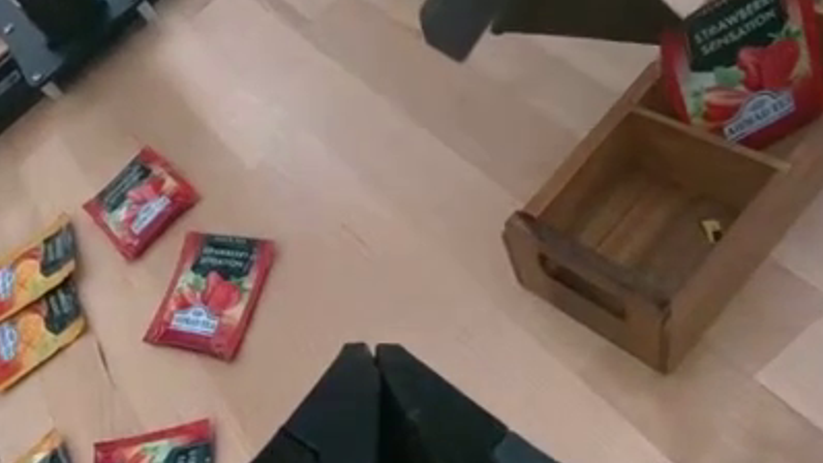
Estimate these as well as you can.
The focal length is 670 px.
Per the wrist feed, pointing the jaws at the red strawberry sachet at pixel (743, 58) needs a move up.
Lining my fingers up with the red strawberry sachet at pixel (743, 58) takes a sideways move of sixteen centimetres right.
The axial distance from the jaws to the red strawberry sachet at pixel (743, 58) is nineteen centimetres.
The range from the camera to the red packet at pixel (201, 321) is thirty-nine centimetres.
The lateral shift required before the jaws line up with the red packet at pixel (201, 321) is eight centimetres left.
